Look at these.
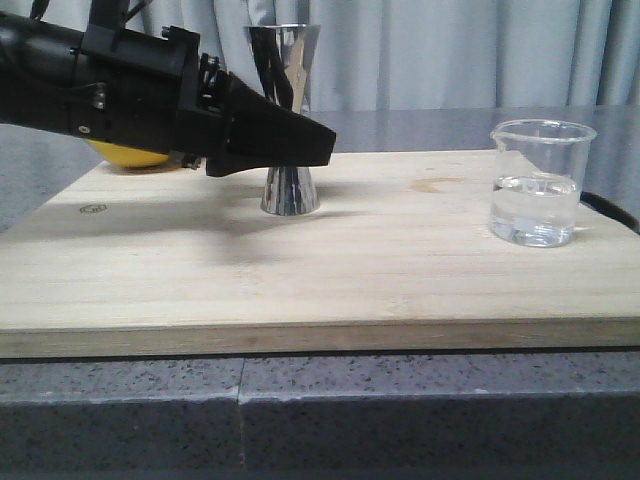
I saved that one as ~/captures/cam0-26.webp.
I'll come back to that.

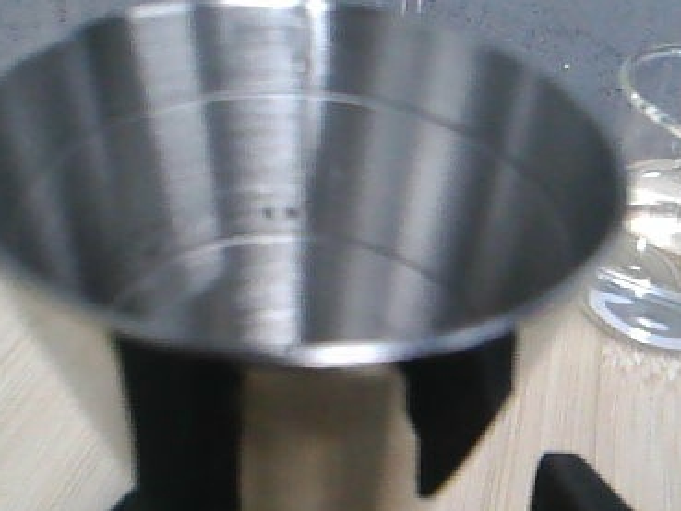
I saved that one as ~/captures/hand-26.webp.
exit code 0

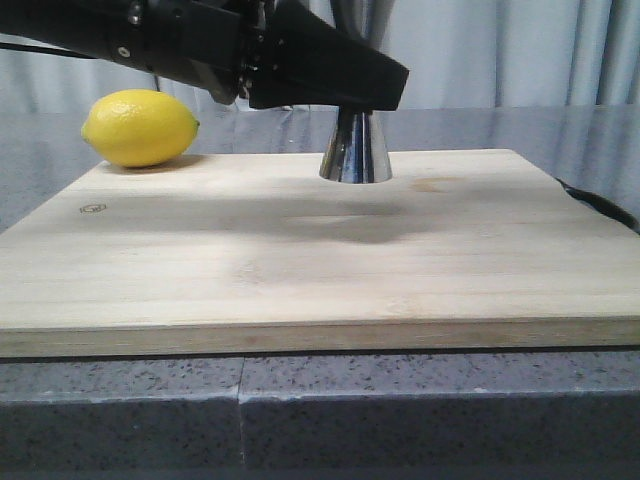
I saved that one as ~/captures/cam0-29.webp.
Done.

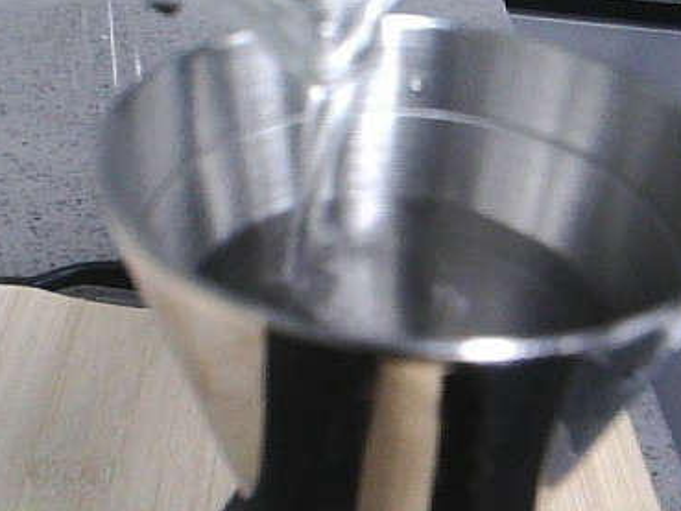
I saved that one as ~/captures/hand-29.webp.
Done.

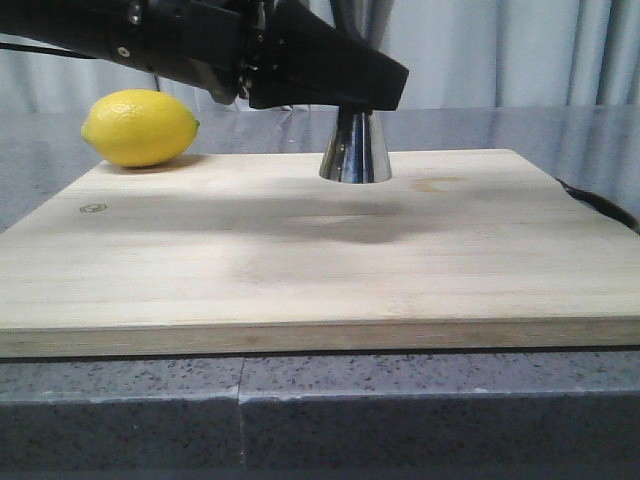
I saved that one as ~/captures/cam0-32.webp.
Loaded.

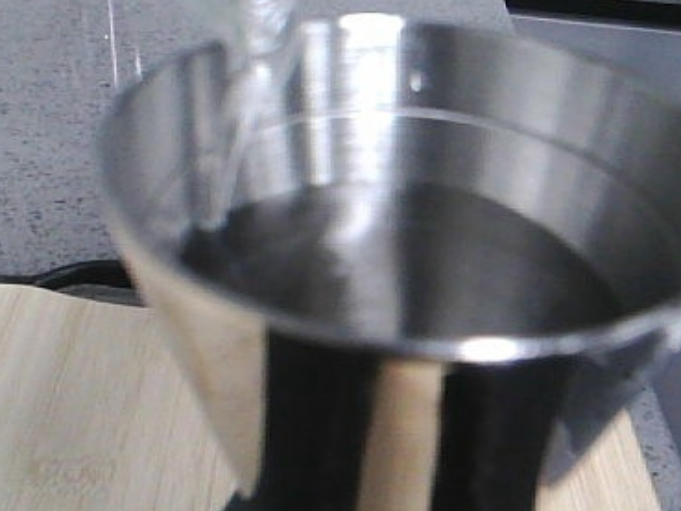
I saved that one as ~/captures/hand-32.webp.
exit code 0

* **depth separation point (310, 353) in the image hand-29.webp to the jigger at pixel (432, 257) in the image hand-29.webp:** 6 cm
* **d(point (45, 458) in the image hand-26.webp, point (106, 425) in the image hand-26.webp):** 13 cm
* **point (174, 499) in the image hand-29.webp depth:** 23 cm
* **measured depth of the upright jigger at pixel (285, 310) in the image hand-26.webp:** 10 cm
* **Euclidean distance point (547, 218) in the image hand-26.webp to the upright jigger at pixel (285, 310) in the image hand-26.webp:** 3 cm
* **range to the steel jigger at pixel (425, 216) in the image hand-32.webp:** 12 cm
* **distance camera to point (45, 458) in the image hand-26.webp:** 19 cm
